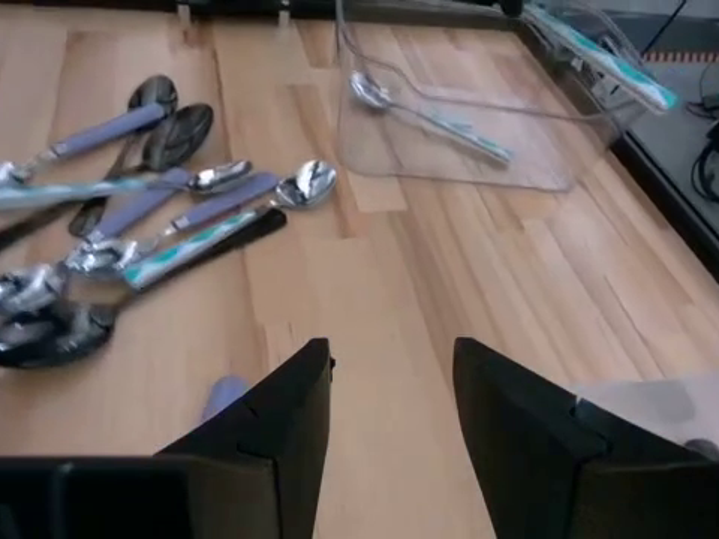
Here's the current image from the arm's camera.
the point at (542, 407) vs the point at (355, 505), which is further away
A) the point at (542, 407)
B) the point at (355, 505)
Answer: B
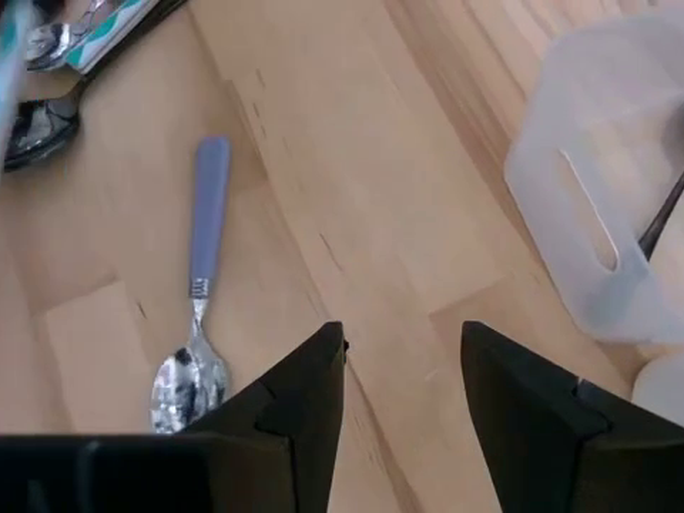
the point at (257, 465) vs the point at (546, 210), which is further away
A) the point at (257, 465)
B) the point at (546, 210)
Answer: B
